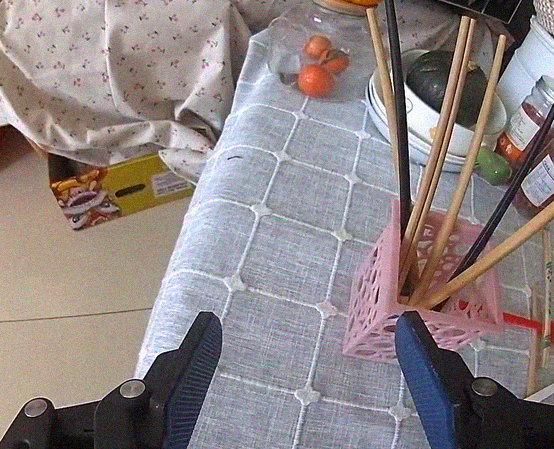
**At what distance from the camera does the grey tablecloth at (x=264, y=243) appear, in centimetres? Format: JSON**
{"result_cm": 29.1}

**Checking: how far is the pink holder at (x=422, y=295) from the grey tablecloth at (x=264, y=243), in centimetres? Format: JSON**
{"result_cm": 13.3}

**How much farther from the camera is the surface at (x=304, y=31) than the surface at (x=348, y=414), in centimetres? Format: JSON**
{"result_cm": 12.3}

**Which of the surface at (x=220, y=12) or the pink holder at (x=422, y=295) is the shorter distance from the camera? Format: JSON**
{"result": "pink holder at (x=422, y=295)"}

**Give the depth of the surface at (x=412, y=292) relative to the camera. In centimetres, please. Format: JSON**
{"result_cm": 22.7}

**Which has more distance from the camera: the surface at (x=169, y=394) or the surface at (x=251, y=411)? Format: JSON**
{"result": "surface at (x=251, y=411)"}

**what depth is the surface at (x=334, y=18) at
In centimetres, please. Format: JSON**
{"result_cm": 33.9}

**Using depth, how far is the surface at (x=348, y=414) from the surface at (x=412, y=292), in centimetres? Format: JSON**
{"result_cm": 10.0}

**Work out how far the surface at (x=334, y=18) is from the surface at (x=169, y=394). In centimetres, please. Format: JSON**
{"result_cm": 38.7}

